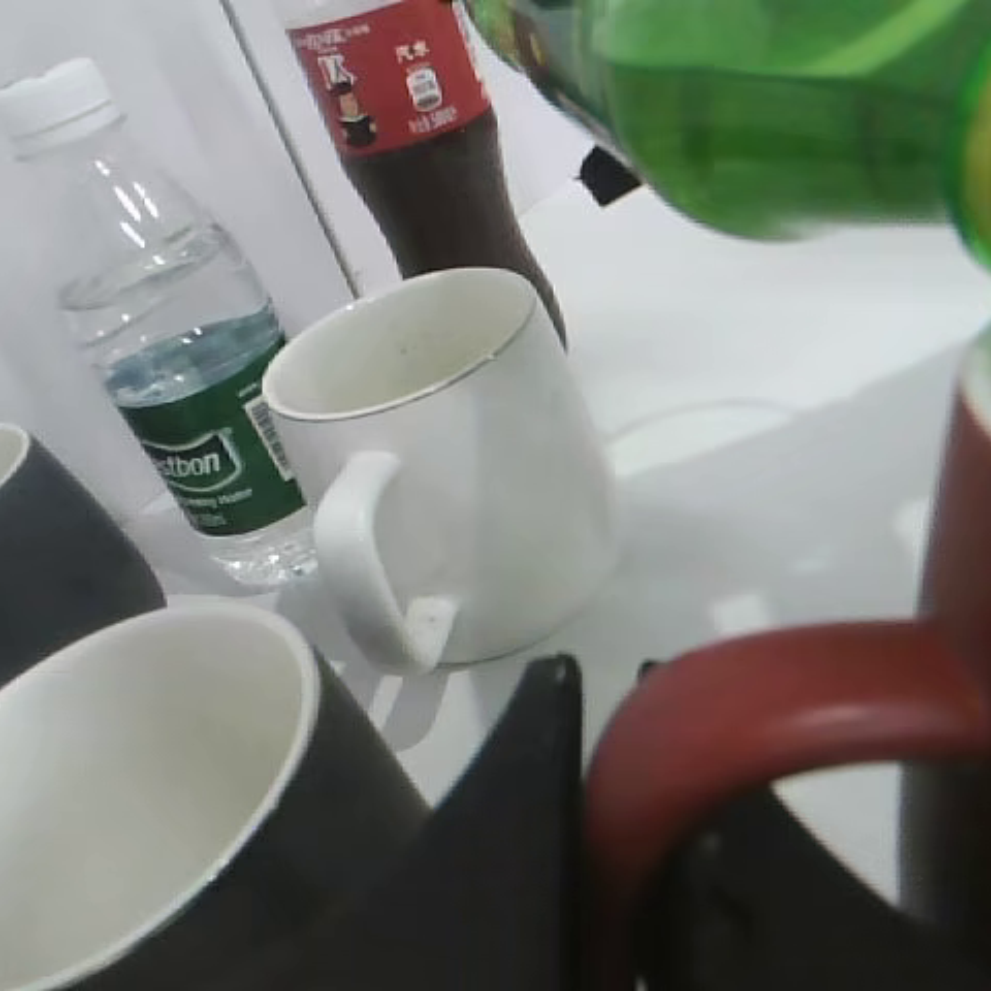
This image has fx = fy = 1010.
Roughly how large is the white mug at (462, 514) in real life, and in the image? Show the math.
Real span ≈ 11.8 cm
Endpoints: (376, 297), (517, 652)
Apparent span = √((517 − 376)² + (652 − 297)²) = 382 px
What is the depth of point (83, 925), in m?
0.192
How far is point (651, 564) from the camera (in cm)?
30.0
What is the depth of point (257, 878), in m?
0.146
